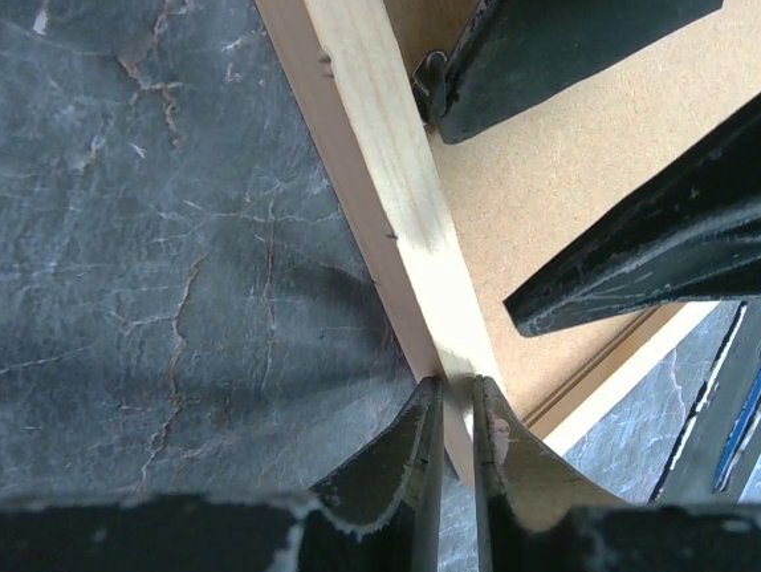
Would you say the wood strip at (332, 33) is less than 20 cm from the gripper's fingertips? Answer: yes
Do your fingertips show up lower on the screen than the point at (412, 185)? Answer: yes
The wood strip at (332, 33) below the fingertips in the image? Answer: no
